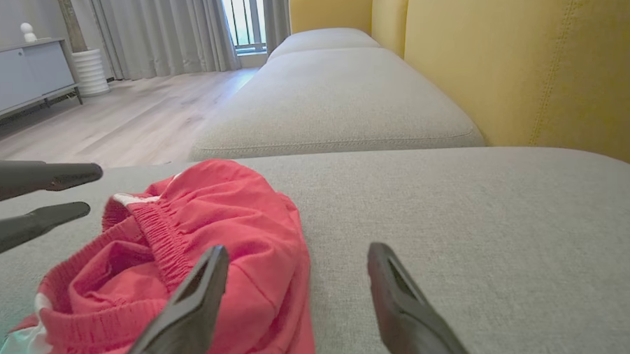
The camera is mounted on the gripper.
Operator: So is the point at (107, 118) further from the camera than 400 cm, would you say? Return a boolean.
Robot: False
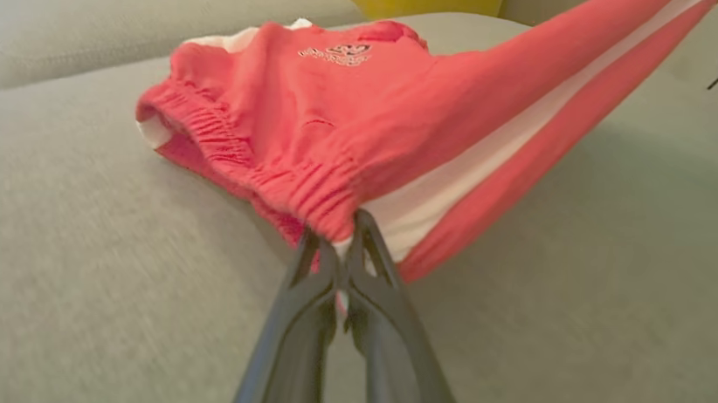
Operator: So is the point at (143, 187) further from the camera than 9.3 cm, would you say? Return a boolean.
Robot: True
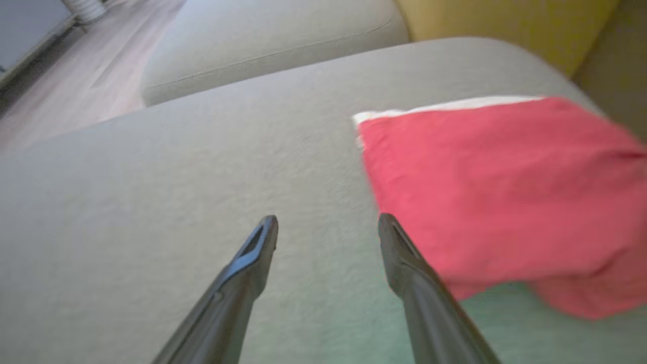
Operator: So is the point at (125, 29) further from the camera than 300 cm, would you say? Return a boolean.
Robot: False
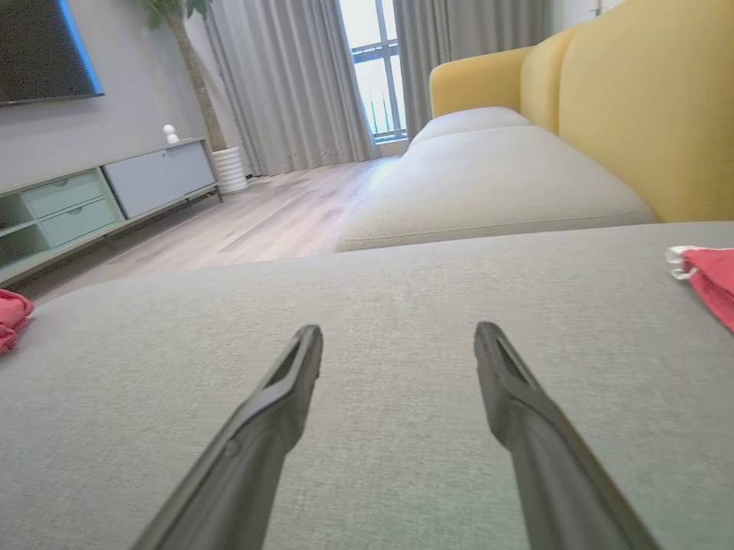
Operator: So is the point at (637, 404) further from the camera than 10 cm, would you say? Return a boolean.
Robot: True
